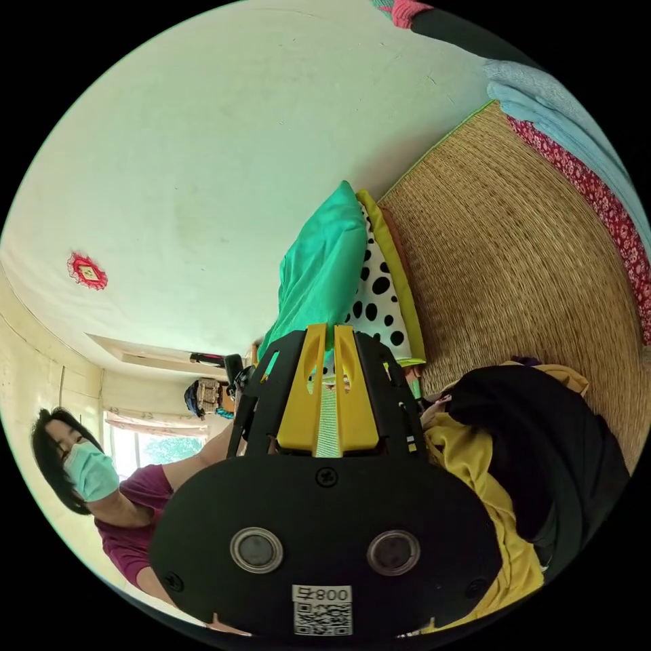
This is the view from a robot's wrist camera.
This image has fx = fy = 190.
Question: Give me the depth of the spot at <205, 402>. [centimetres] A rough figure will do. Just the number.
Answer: 236

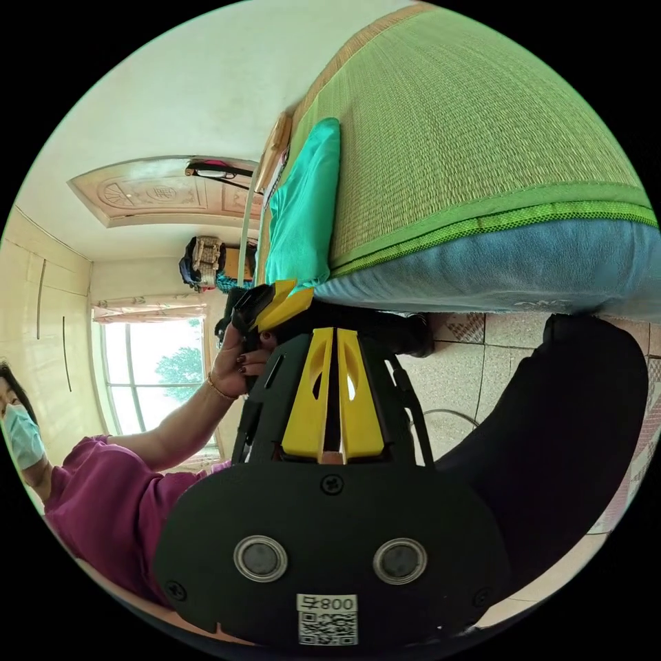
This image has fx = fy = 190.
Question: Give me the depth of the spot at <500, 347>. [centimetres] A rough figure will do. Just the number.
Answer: 49

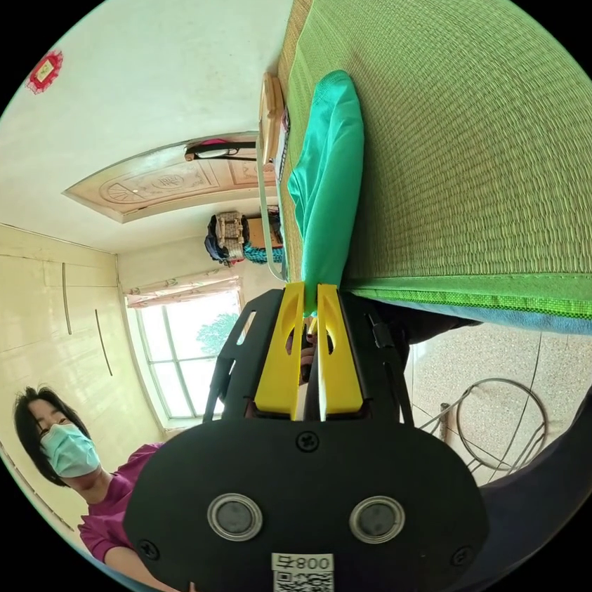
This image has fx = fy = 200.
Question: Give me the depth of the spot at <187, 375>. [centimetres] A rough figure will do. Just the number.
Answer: 344

